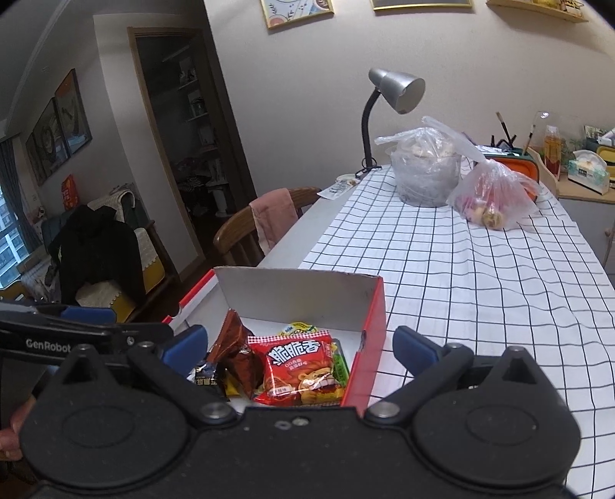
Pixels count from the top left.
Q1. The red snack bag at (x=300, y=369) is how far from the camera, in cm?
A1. That's 29.4 cm.

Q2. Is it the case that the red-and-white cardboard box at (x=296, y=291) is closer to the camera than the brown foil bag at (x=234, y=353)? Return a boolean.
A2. False

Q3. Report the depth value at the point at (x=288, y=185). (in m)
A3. It's about 1.332 m away.

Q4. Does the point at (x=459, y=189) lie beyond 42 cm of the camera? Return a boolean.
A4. True

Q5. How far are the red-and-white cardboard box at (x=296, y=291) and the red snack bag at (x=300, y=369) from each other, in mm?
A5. About 148 mm, straight-line.

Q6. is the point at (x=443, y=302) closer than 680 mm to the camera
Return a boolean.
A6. True

